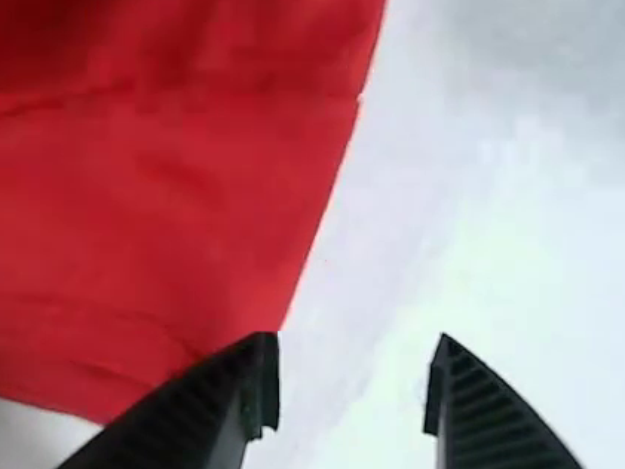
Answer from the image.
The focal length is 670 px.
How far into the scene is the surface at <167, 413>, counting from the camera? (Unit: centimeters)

roughly 10.6 cm

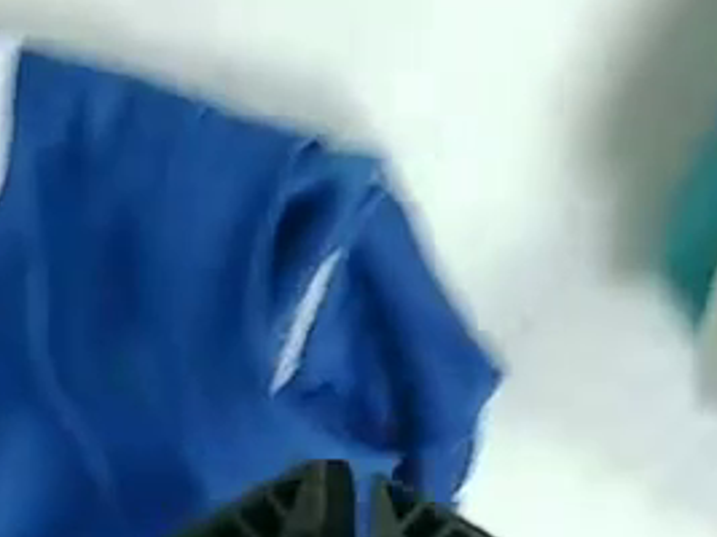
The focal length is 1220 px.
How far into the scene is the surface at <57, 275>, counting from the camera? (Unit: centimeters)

roughly 22.7 cm

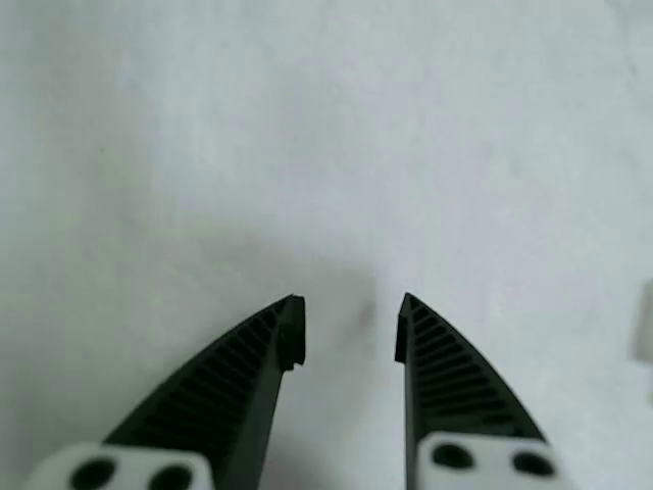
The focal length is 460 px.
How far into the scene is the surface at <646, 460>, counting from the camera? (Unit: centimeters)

roughly 18.2 cm

